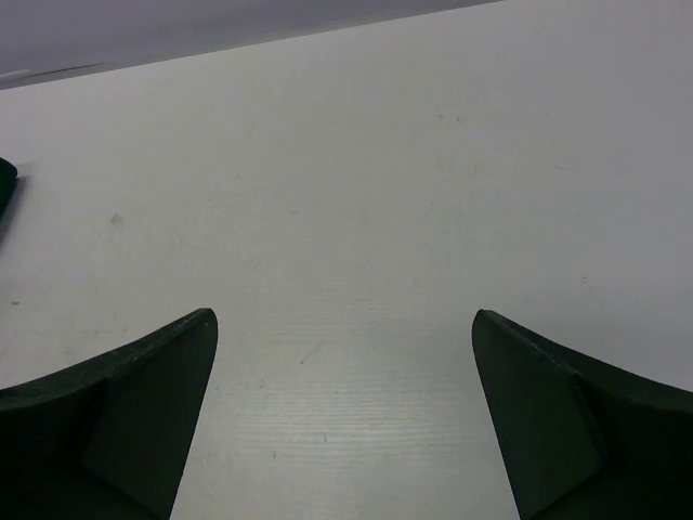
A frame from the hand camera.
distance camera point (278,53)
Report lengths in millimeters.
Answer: 525 millimeters.
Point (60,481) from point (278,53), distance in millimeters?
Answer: 541 millimeters.
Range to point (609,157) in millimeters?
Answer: 351 millimeters.
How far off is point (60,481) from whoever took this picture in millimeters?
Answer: 70 millimeters.
